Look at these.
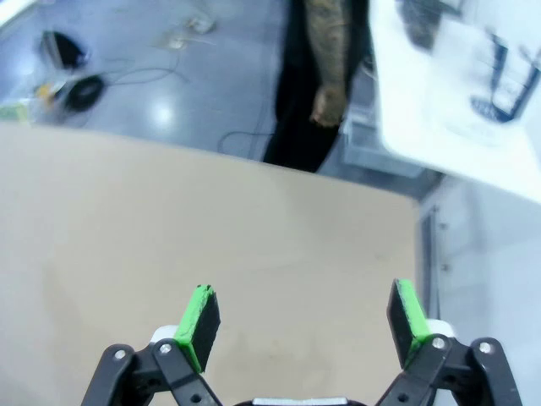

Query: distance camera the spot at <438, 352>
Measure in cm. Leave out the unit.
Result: 7.2
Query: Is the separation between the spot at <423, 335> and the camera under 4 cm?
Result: Nope.
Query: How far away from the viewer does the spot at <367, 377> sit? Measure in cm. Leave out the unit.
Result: 35.9
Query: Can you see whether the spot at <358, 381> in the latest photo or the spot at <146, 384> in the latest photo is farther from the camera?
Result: spot at <358, 381> in the latest photo
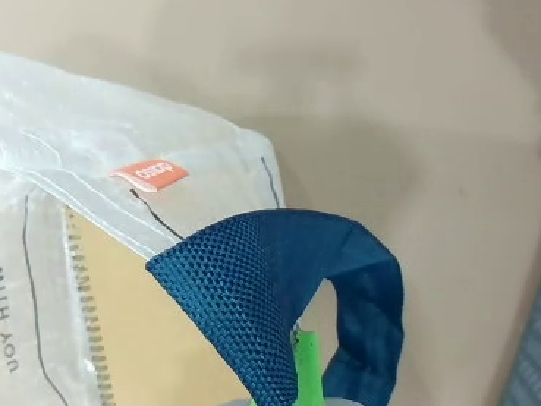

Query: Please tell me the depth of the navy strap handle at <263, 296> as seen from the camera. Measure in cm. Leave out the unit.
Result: 12.0
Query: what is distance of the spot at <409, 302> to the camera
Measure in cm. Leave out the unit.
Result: 38.8
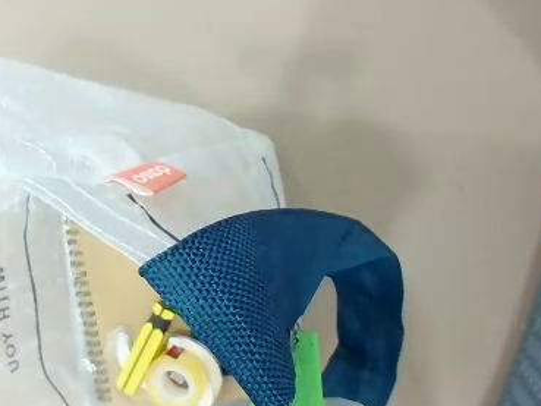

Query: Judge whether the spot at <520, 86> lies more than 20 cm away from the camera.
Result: Yep.
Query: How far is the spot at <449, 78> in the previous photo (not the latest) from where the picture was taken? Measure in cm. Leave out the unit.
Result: 37.7
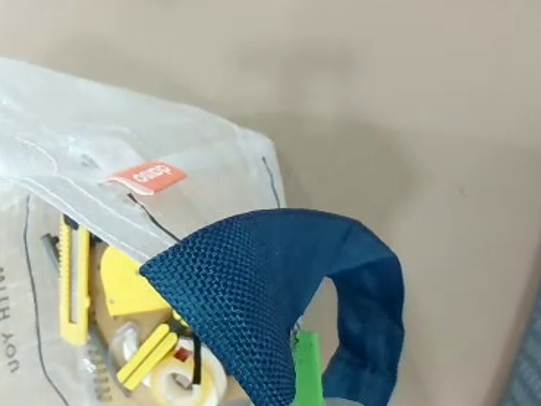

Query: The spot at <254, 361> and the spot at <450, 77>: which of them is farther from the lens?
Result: spot at <450, 77>
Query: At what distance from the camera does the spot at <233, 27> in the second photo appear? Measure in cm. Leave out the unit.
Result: 40.6
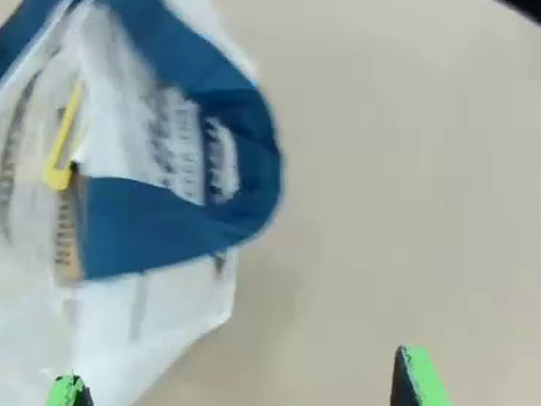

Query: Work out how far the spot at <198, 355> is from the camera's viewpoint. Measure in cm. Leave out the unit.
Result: 47.3
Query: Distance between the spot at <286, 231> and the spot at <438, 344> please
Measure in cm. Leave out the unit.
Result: 17.6
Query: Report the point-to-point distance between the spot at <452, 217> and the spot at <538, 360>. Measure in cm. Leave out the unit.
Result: 16.3
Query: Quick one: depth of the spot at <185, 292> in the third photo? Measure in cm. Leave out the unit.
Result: 11.0
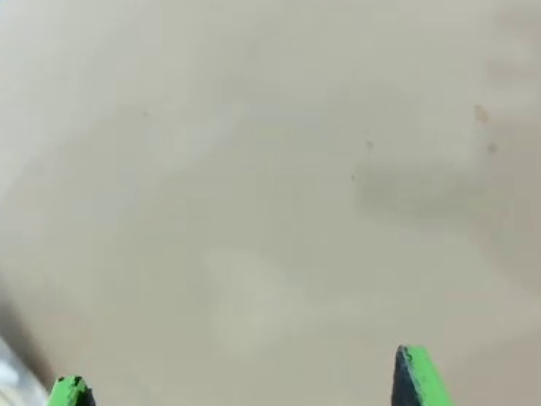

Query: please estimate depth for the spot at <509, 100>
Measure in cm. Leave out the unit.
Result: 26.4
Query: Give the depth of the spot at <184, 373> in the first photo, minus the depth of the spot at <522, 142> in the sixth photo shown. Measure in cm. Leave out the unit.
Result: -18.9
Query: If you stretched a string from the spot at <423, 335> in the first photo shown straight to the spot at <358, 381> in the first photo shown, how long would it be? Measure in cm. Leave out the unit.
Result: 33.7
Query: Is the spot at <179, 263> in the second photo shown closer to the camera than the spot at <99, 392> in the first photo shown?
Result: Nope.
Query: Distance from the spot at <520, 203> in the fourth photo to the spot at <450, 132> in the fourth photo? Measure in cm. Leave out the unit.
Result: 7.5
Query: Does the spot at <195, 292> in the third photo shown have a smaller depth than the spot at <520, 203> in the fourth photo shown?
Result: Yep.
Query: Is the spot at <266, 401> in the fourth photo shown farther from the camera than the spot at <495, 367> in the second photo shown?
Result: Nope.
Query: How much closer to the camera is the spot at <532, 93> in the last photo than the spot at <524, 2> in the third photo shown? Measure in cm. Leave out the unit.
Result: 10.4
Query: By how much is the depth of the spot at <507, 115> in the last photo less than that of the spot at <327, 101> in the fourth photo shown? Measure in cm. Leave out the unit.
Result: 13.0
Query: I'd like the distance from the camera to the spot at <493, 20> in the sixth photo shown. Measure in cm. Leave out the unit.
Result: 25.8
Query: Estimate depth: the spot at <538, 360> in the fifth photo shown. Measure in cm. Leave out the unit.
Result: 45.5
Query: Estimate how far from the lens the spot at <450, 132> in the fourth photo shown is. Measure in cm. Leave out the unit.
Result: 37.9
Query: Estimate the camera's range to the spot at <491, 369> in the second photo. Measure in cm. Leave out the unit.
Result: 37.8
